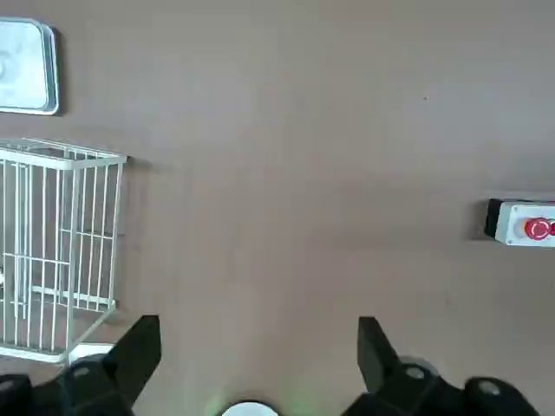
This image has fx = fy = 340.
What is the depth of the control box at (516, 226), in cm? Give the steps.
Real span ≈ 7.9 cm
Edge pixels: (516, 245), (518, 199)
Span in pixels = sqrt((518 - 516)^2 + (245 - 199)^2) = 46 px
Depth = focal length * real span / span in pixels = 340 * 7.9 / 46 = 58.4 cm
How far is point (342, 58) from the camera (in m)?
0.577
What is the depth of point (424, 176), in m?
0.617
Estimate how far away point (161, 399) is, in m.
0.727
